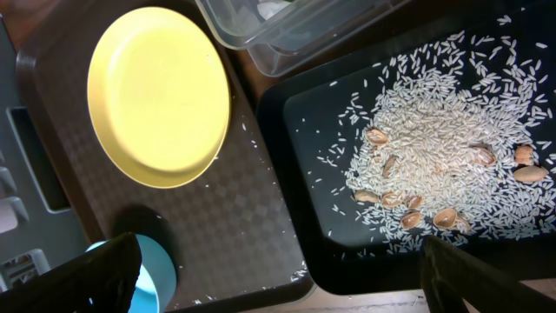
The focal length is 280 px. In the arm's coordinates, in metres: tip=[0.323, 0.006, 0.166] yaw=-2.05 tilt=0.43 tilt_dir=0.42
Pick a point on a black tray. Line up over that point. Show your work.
Black tray: at (348, 274)
Spot straight below the gripper: (340, 164)
Gap right in the picture ≈ 0.013 m
Gap up in the picture ≈ -0.104 m
Picture right, in the arm's axes = (cos(yaw), sin(yaw)) = (cos(-2.05), sin(-2.05)) = (-0.461, -0.887)
Picture up, in the arm's axes = (-sin(yaw), cos(yaw)) = (0.887, -0.461)
Move = gap right × picture right + gap up × picture up = 0.013 × (-0.461, -0.887) + (-0.104) × (0.887, -0.461) = (-0.098, 0.036) m
Target = tip + move = (0.323, 0.006) + (-0.098, 0.036) = (0.225, 0.042) m
Length of the move = √((-0.098)² + 0.036²) = 0.104 m
Lined up before moving (within 0.02 m)? 0.104 ≥ 0.02, so no
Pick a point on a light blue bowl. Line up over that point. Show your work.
Light blue bowl: at (155, 285)
Spot straight below the gripper: (340, 164)
Gap right in the picture ≈ -0.184 m
Gap up in the picture ≈ -0.140 m
Picture right, in the arm's axes = (cos(yaw), sin(yaw)) = (cos(-2.05), sin(-2.05)) = (-0.461, -0.887)
Picture up, in the arm's axes = (-sin(yaw), cos(yaw)) = (0.887, -0.461)
Move = gap right × picture right + gap up × picture up = -0.184 × (-0.461, -0.887) + (-0.140) × (0.887, -0.461) = (-0.039, 0.228) m
Target = tip + move = (0.323, 0.006) + (-0.039, 0.228) = (0.284, 0.234) m
Length of the move = √((-0.039)² + 0.228²) = 0.231 m
Lined up before moving (within 0.02 m)? 0.231 ≥ 0.02, so no
